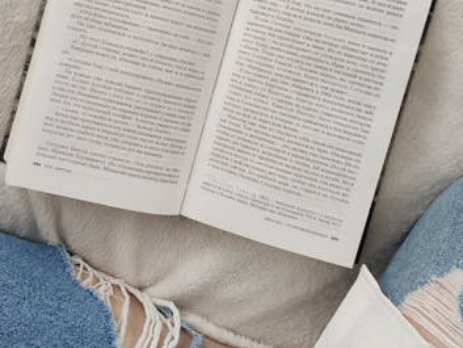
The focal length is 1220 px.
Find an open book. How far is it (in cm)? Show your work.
Pixel: (217, 78)
Endpoints: (36, 46), (398, 113)
Apparent size = √((398 − 36)² + (113 − 46)²) = 368 px
Actual size ≈ 25.3 cm
Depth = focal length × actual size ÷ apparent size = 1220 × 25.3 ÷ 368 = 83.9 cm
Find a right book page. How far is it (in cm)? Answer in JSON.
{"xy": [306, 101], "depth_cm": 83.8}
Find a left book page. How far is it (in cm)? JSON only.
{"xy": [126, 57], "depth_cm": 83.7}
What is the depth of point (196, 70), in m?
0.845
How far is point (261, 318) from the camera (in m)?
0.898
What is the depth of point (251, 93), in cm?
84.4
